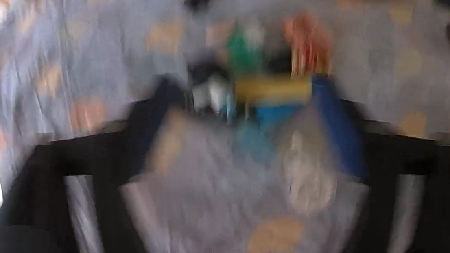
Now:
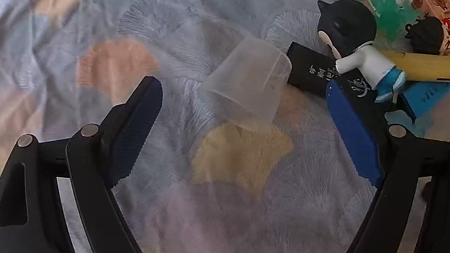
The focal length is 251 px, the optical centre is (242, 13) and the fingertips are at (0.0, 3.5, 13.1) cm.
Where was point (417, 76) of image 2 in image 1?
[266, 96]
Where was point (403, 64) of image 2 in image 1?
[253, 91]
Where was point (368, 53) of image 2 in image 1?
[212, 91]
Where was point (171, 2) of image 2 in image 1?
[110, 74]
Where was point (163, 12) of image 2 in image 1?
[107, 82]
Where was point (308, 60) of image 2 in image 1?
[184, 99]
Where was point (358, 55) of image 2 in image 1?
[206, 94]
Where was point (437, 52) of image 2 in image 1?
[289, 75]
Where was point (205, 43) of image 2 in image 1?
[131, 95]
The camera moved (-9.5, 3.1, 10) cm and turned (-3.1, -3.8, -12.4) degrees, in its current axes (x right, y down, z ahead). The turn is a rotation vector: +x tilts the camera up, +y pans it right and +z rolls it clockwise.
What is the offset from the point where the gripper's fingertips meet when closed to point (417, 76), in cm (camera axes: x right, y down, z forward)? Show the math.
In image 1: (266, 96)
Lens distortion: too large to triangulate
Depth by eye: about 13.4 cm
Right of the camera: about 11.7 cm
Down from the camera: about 4.2 cm
From the fingertips = (right, down, depth) - fingertips = (11.7, 4.2, 13.4) - (0.0, 3.5, 13.1) = (11.7, 0.7, 0.3) cm
Between the fingers? no
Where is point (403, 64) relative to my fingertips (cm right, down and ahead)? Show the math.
In image 1: (253, 91)
Lens distortion: too large to triangulate
Depth by eye: about 13.9 cm
Right of the camera: about 10.6 cm
Down from the camera: about 3.4 cm
From the fingertips = (right, down, depth) - fingertips = (10.6, 3.4, 13.9) - (0.0, 3.5, 13.1) = (10.6, -0.1, 0.8) cm
Between the fingers? no
